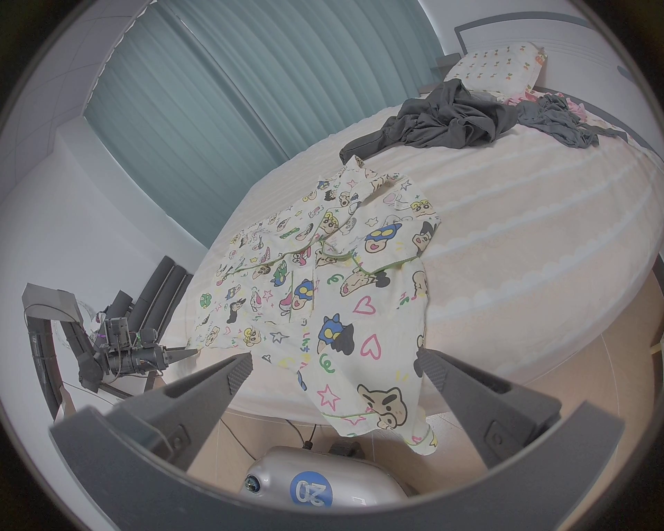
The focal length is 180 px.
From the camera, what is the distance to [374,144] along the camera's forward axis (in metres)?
0.441

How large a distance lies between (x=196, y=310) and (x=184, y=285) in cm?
184.8

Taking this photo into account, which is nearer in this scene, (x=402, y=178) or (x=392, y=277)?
(x=392, y=277)

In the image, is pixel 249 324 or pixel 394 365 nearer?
pixel 394 365

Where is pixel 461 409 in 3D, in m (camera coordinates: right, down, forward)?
(0.053, 0.059, 0.051)

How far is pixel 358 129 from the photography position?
835 mm

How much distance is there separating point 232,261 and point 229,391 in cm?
52.7

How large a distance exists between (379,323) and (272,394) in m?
0.178

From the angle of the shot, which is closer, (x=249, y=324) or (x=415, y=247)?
(x=415, y=247)

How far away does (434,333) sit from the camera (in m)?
0.151

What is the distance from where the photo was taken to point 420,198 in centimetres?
26.0

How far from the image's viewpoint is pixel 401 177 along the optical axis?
0.307 metres

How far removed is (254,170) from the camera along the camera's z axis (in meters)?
1.525

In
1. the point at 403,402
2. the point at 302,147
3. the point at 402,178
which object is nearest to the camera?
the point at 403,402

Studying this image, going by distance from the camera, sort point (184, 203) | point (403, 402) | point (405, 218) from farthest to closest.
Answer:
1. point (184, 203)
2. point (405, 218)
3. point (403, 402)

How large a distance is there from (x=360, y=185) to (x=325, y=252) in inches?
6.75

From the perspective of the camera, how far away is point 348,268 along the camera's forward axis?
22.8cm

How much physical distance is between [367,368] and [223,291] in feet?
1.370

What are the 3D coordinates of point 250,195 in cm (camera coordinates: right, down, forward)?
(-55.4, -48.2, 111.7)

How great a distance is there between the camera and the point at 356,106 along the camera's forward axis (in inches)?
44.84

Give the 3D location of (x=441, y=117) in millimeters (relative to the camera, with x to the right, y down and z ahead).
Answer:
(267, -363, 315)

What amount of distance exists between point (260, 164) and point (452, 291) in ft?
5.978

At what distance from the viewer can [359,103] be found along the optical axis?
3.681 ft
